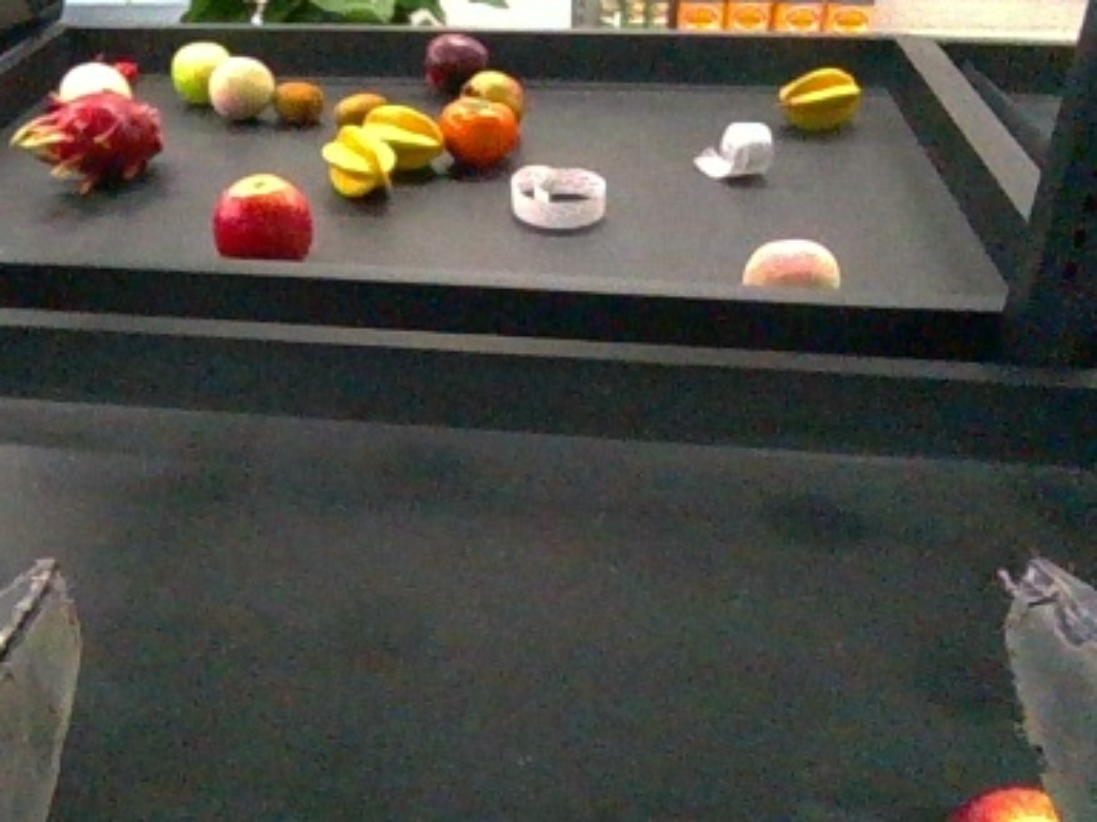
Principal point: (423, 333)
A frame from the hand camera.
Where would the tape roll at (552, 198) be in the camera's coordinate system (x right, y down, z forward)? Give x, y, z in mm.
Answer:
[131, -139, 1164]
How many mm is the red apple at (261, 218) from the camera along each axis? The axes are x right, y down, z forward; give signed x, y, z.
Answer:
[-148, -106, 1039]
